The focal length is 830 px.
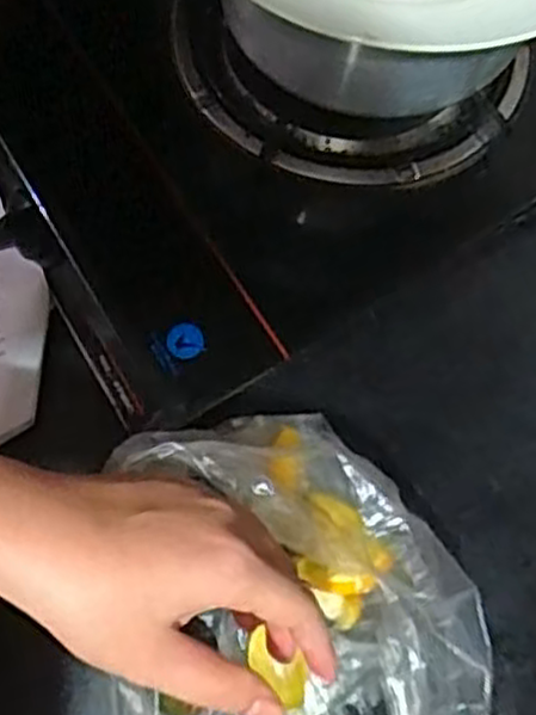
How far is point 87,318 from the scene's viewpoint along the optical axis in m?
0.472

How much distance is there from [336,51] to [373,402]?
227mm

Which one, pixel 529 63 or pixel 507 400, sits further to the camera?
pixel 507 400

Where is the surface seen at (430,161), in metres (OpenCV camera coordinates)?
(0.088, -0.107, 0.456)

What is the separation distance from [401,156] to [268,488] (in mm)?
193

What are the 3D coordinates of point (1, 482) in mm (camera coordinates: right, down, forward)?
(-102, 47, 320)

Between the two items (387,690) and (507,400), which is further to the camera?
(507,400)

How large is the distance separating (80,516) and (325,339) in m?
0.233

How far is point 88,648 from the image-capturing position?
1.053ft

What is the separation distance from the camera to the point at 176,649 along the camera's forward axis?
0.335 meters

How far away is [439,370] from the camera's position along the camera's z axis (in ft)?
1.734

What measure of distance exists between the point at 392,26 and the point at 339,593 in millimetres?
293

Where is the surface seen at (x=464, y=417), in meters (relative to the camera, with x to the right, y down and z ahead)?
(0.113, 0.031, 0.525)

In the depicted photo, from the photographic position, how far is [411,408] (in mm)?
523

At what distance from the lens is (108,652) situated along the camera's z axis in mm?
323

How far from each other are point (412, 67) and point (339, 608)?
0.280 metres

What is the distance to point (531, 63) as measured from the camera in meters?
0.479

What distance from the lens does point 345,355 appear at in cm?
52.1

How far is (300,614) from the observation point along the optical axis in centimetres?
35.7

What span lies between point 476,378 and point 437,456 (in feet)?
0.174
